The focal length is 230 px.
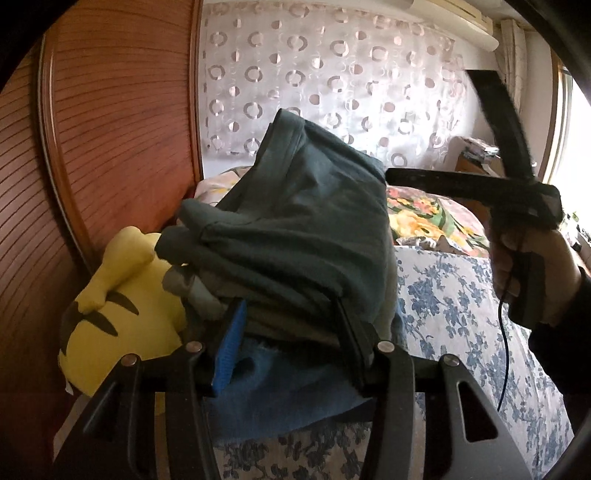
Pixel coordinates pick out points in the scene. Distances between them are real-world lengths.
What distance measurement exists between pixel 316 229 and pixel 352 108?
69.67 inches

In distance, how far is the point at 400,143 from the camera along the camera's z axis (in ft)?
5.164

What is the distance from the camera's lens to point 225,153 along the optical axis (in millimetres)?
1761

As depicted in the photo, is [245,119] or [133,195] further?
[245,119]

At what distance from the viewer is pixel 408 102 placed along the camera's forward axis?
135.1cm

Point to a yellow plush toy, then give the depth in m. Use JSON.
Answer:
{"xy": [110, 306], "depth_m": 0.253}

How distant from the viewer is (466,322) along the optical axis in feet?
0.710

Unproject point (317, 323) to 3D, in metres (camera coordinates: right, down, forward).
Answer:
(0.014, 0.038, 0.114)

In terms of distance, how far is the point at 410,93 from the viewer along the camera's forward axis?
129.7 cm

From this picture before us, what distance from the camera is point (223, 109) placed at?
152.1 centimetres

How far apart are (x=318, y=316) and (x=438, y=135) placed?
2081 millimetres

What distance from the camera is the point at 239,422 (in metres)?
0.090

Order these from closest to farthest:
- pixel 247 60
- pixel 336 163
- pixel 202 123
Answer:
1. pixel 336 163
2. pixel 247 60
3. pixel 202 123

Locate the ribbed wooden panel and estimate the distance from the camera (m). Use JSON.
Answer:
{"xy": [110, 129], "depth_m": 0.374}

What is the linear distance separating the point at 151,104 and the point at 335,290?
750mm

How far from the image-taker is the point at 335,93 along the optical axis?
1406mm

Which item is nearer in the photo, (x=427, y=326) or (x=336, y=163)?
(x=336, y=163)

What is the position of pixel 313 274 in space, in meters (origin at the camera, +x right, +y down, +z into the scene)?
(0.011, 0.012, 0.113)

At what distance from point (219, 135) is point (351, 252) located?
1.911 metres

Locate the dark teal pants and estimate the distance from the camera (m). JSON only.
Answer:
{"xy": [303, 229], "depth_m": 0.132}
